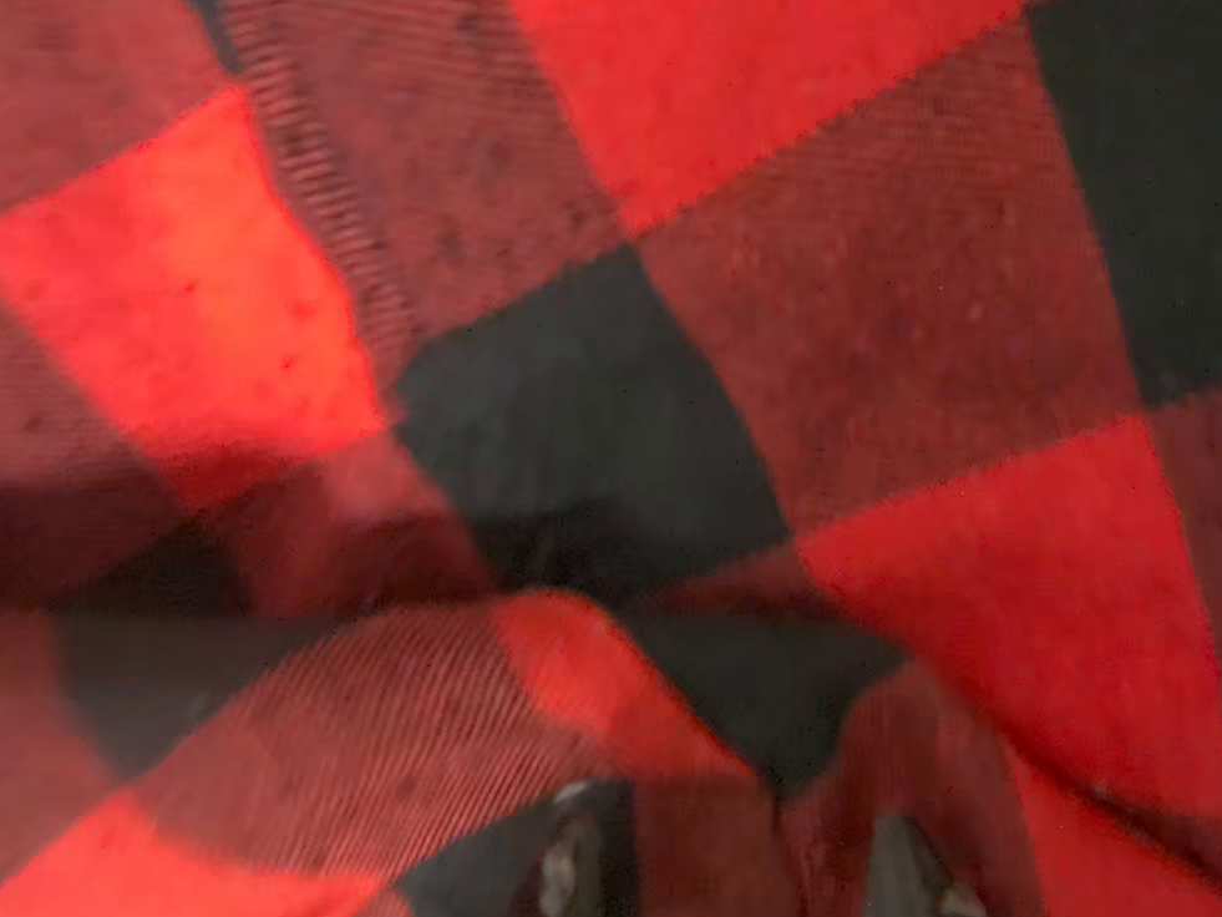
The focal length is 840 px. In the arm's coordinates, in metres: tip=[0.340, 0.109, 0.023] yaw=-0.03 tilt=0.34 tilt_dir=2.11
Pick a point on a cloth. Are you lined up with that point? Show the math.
Cloth: at (1068, 157)
Going straight down, the gripper lands at: (715, 854)
Offset right in the picture ≈ 0.035 m
Offset up in the picture ≈ 0.072 m
Picture right, in the arm's axes = (cos(yaw), sin(yaw)) = (cos(-0.03), sin(-0.03)) = (1.000, -0.030)
Picture up, in the arm's axes = (-sin(yaw), cos(yaw)) = (0.030, 1.000)
Move = offset right · picture right + offset up · picture up = 0.035 · (1.000, -0.030) + 0.072 · (0.030, 1.000) = (0.037, 0.071) m
New position = tip + move = (0.340, 0.109) + (0.037, 0.071) = (0.377, 0.180) m
Distance to move = √(0.037² + 0.071²) = 0.080 m
Lined up (within 0.02 m)? 0.080 ≥ 0.02, so no
